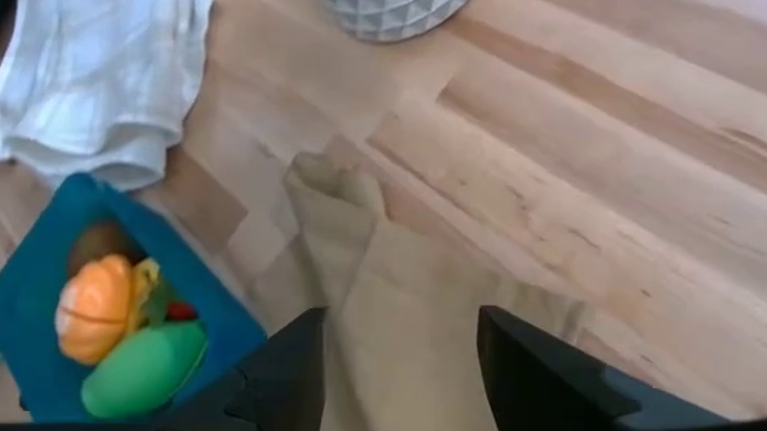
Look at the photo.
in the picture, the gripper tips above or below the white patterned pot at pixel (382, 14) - Below.
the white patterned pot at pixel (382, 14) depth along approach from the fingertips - 22.4 cm.
